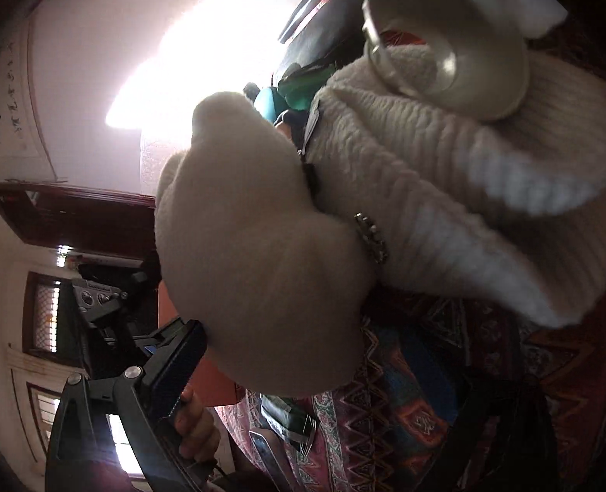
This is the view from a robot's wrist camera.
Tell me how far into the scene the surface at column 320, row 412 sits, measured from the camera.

15.2 cm

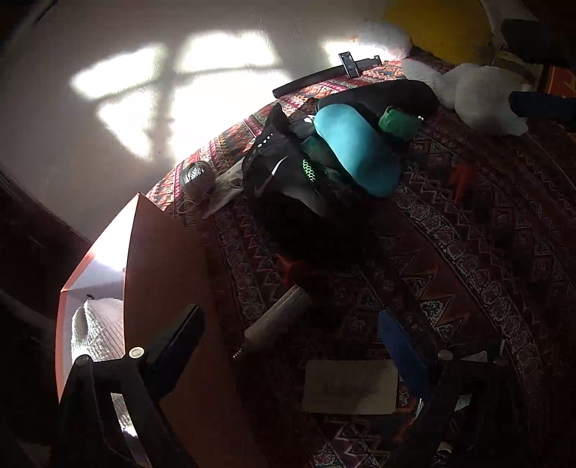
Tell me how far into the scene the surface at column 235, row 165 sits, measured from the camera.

35.3 cm

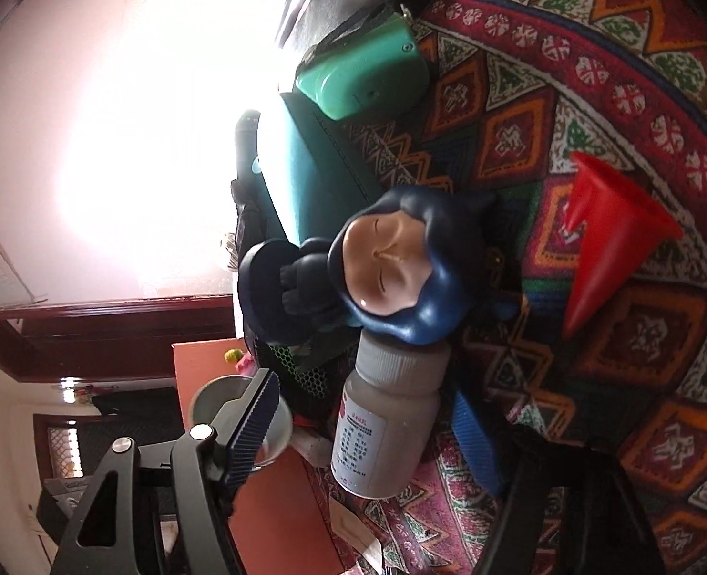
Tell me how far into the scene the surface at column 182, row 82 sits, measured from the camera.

35.5 cm

